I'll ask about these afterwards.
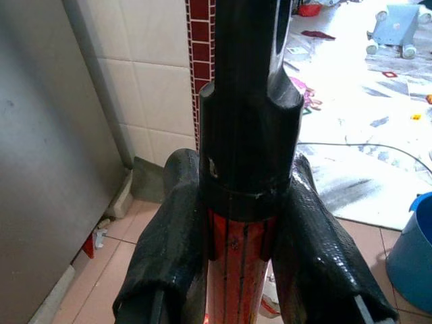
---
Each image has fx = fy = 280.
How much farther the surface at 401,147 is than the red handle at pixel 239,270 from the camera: 1149 millimetres.
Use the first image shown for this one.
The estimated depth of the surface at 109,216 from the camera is 960 millimetres.
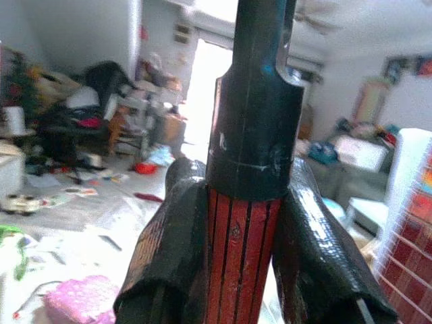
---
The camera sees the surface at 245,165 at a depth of 67 millimetres.
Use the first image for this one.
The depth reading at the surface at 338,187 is 1070 millimetres.
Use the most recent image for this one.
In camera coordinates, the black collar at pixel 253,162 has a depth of 67 millimetres.
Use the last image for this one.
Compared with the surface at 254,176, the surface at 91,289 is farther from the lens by 1016 millimetres.
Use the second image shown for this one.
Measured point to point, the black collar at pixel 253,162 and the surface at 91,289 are 1244 millimetres apart.
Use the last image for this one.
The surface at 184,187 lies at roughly 76 millimetres from the camera.
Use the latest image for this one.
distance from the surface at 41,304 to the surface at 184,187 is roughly 1372 millimetres
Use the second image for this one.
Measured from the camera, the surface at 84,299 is 1029 millimetres away.
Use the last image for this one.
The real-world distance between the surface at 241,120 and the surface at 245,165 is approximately 11 millimetres.
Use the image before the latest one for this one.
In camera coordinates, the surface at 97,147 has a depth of 824 millimetres.
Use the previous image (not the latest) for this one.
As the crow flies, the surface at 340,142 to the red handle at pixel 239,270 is 1320 millimetres.
